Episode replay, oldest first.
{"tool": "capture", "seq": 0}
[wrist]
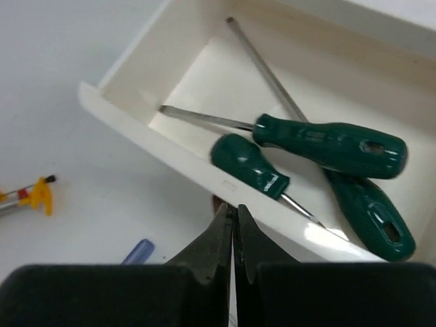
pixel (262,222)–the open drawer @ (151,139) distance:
8.5 centimeters
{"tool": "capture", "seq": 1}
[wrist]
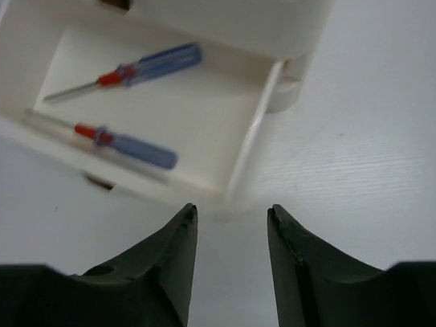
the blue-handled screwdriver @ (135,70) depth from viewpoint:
31.2 centimeters
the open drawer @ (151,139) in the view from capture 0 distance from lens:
19.8 centimeters
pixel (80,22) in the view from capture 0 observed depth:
56.2 centimeters
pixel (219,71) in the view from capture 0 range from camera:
27.6 centimeters
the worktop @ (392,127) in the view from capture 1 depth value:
34.6 centimeters
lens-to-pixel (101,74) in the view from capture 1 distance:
32.9 centimeters
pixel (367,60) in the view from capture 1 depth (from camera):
35.8 centimeters
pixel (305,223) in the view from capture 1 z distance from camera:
35.3 centimeters
